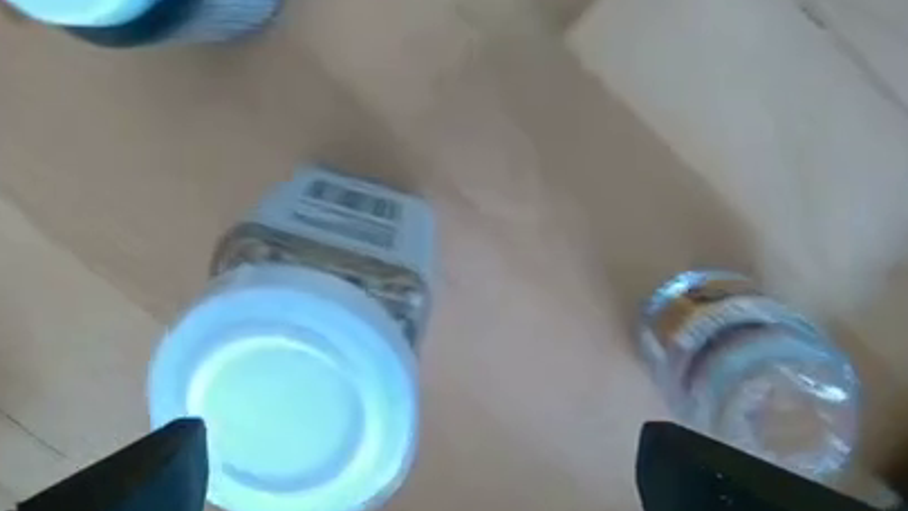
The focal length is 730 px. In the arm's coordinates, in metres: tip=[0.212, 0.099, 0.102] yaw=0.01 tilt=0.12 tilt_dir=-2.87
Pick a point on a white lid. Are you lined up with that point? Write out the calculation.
White lid: pixel (283, 364)
Where the gripper would land: (444, 243)
Offset right in the image ≈ -0.024 m
Offset up in the image ≈ 0.009 m (measured in the arm's xy plane; from this camera angle, the point appears below the landing spot)
Image right, in the arm's axes = (cos(yaw), sin(yaw)) = (cos(0.01), sin(0.01)) = (1.000, 0.010)
Image up, in the arm's axes = (-sin(yaw), cos(yaw)) = (-0.010, 1.000)
Move = offset right · image right + offset up · image up = -0.024 · (1.000, 0.010) + 0.009 · (-0.010, 1.000) = (-0.024, 0.009) m
New position = tip + move = (0.212, 0.099) + (-0.024, 0.009) = (0.188, 0.108) m
Distance to move = √((-0.024)² + 0.009²) = 0.026 m
Lined up (within 0.02 m)? 0.026 ≥ 0.02, so no
